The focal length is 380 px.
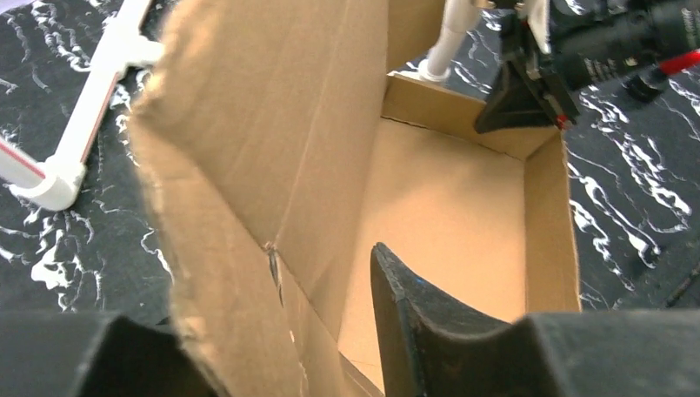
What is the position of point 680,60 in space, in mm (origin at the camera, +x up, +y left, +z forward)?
(159, -381, 443)

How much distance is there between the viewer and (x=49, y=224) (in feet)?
1.165

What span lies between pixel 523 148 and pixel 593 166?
0.318 feet

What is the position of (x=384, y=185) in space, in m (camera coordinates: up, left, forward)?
(0.014, -0.037, 0.403)

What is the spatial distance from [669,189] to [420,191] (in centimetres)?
29.7

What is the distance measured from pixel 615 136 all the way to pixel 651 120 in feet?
0.206

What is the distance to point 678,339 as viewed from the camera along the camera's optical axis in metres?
0.033

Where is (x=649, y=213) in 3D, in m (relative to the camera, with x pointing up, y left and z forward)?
(-0.017, -0.334, 0.425)

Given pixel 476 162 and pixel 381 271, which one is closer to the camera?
pixel 381 271

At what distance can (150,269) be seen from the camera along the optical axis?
34.8 centimetres

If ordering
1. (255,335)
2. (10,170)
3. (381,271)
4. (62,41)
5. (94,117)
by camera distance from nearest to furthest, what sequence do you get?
(255,335) < (381,271) < (10,170) < (94,117) < (62,41)

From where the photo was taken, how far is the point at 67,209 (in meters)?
0.363

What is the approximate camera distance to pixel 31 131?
394 millimetres

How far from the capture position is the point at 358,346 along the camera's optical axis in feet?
1.094

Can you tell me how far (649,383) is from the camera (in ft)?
0.100

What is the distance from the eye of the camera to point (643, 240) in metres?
0.411

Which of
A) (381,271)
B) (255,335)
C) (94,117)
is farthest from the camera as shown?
(94,117)

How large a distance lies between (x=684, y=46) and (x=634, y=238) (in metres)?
0.226

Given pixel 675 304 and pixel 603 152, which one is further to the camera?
pixel 603 152

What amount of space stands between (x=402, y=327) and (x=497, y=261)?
0.346m

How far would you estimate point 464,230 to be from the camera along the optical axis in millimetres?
394

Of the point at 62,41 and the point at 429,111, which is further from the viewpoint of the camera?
the point at 62,41

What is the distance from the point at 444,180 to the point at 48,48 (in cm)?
49.7
